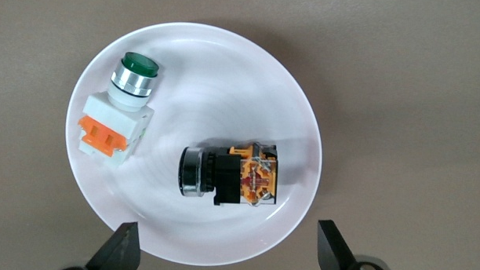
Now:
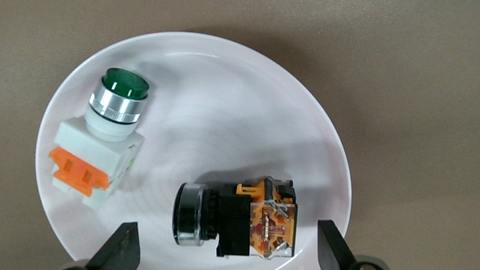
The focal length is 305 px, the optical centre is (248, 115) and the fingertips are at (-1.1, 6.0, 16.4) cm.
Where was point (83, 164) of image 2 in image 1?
[106, 129]
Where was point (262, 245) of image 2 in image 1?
[250, 194]
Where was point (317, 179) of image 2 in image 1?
[295, 144]
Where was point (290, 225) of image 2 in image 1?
[272, 177]
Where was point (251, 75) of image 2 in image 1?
[242, 59]
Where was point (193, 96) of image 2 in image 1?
[195, 76]
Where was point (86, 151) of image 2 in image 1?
[109, 119]
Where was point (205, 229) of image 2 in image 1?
[205, 182]
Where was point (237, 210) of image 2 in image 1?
[230, 165]
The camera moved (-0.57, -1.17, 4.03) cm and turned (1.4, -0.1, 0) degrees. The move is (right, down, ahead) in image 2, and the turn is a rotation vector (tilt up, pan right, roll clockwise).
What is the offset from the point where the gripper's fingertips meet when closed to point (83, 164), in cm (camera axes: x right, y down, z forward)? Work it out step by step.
In image 1: (106, 129)
Lens distortion: small
Without the rotation = (106, 129) rotated by (-1.4, 0.1, 0) degrees = (106, 136)
Shift in y = 136 − 164 = -28 px
Pixels from centre = 136 − 115 = 21 px
Depth = (focal length × move down − pixels from centre × move ahead) / shift = (305 × (-1.17) − 21 × 4.03) / (-28) = (-356.85 − 84.63) / (-28) = -441.48 / (-28) = 15.8 cm
Right of the camera = (x − centre x) × depth / focal length = (83 − 248) × 15.8 / 305 = -8.5 cm
Down from the camera = (y − centre y) × depth / focal length = (164 − 115) × 15.8 / 305 = 2.5 cm
From the fingertips = (right, down, depth) − fingertips = (-8.5, 2.5, 15.8) − (-1.1, 6.0, 16.4) = (-7.4, -3.5, -0.6) cm
Would closing now pinch that exact spot? no
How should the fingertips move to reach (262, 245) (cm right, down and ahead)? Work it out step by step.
In image 1: (250, 194)
Lens distortion: small
Without the rotation = (250, 194) rotated by (-1.4, 0.1, 0) degrees = (251, 202)
Shift in y = 202 − 245 = -43 px
Pixels from centre = 202 − 115 = 87 px
Depth = (focal length × move down − pixels from centre × move ahead) / shift = (305 × (-1.17) − 87 × 4.03) / (-43) = (-356.85 − 350.61) / (-43) = -707.46 / (-43) = 16.5 cm
Right of the camera = (x − centre x) × depth / focal length = (262 − 248) × 16.5 / 305 = 0.8 cm
Down from the camera = (y − centre y) × depth / focal length = (245 − 115) × 16.5 / 305 = 7.0 cm
From the fingertips = (right, down, depth) − fingertips = (0.8, 7.0, 16.5) − (-1.1, 6.0, 16.4) = (1.9, 1.0, 0.1) cm
Would closing now pinch that exact spot? maybe
